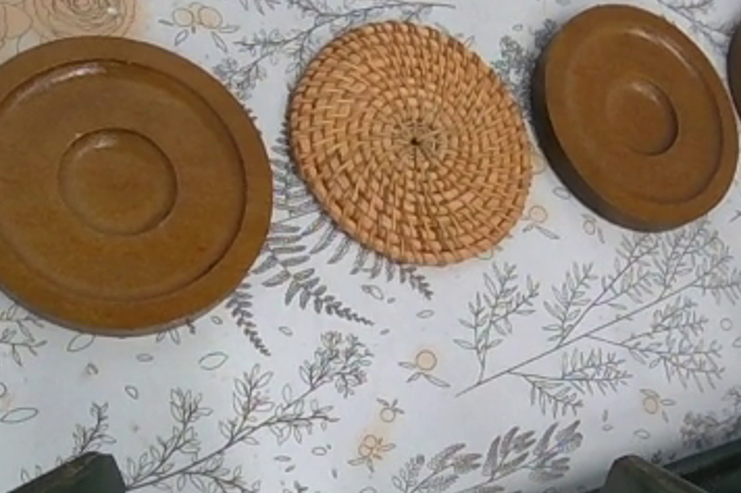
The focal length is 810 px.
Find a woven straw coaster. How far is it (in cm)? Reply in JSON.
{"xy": [409, 138], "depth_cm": 33.1}
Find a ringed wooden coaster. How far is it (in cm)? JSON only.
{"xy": [113, 175], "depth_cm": 28.5}
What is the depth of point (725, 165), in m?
0.38
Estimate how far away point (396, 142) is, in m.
0.33
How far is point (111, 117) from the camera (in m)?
0.29
